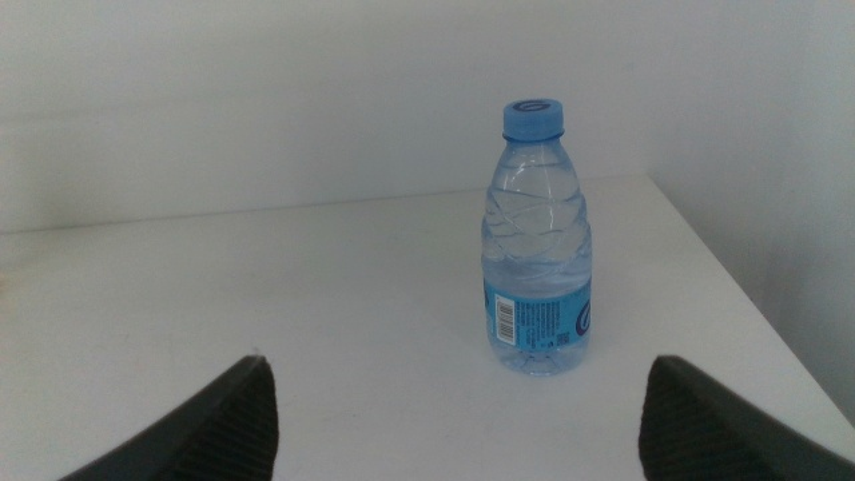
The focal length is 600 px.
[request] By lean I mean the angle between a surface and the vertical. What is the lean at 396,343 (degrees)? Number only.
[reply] 90
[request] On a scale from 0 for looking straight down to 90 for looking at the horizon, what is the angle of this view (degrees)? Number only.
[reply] 63
